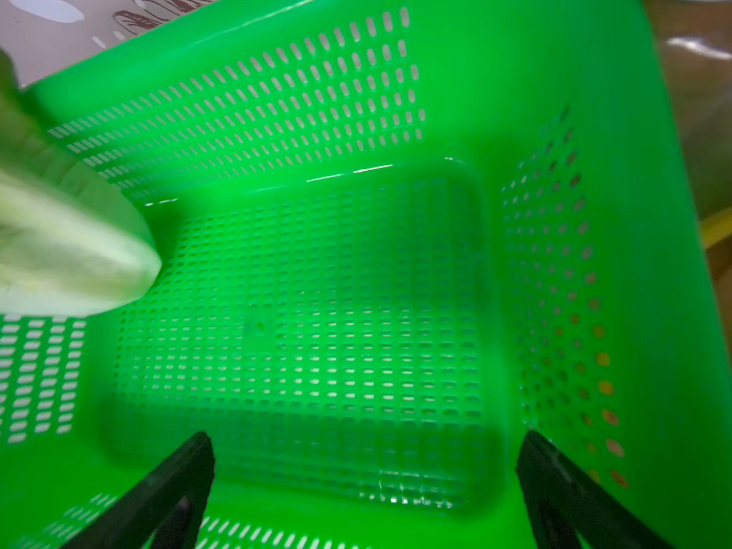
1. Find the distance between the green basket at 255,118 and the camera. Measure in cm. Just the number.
17.4
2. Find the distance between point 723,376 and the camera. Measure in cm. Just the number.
7.1
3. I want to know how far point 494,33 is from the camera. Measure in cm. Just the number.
12.3
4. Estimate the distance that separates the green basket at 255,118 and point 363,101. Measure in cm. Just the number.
6.2
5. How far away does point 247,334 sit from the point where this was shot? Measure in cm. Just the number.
20.9
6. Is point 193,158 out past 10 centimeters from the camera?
yes
